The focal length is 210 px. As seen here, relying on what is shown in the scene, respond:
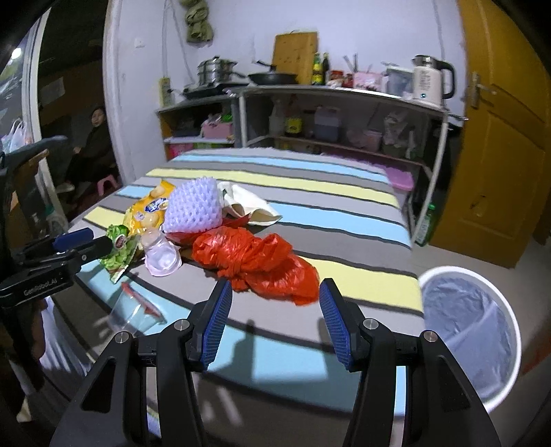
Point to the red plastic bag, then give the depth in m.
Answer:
[258, 265], 0.165 m

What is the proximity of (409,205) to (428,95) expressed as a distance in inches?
31.27

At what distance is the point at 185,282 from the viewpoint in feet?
0.662

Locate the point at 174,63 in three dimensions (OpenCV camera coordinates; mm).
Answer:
(-753, -1275, 1092)

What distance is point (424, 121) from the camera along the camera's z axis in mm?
890

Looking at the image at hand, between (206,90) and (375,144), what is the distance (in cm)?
103.6

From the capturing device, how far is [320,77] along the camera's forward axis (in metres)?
1.025

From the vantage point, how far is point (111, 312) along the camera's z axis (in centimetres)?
15.4

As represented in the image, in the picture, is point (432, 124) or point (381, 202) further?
point (432, 124)

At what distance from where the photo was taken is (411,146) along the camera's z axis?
3.039 feet

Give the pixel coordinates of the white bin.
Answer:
(472,330)

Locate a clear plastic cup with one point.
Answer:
[160, 256]

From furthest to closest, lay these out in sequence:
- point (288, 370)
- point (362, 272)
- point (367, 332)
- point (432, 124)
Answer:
point (432, 124) > point (362, 272) > point (288, 370) > point (367, 332)

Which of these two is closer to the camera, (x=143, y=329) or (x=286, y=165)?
(x=143, y=329)

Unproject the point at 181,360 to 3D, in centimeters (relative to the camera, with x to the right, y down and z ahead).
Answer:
(-3.1, 4.4, 5.7)

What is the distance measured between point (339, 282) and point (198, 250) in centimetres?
13.9

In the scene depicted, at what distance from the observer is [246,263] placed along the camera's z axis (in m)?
0.172

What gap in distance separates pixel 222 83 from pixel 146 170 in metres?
0.835

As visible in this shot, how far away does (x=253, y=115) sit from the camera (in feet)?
3.649

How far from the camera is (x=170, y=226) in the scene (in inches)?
7.93
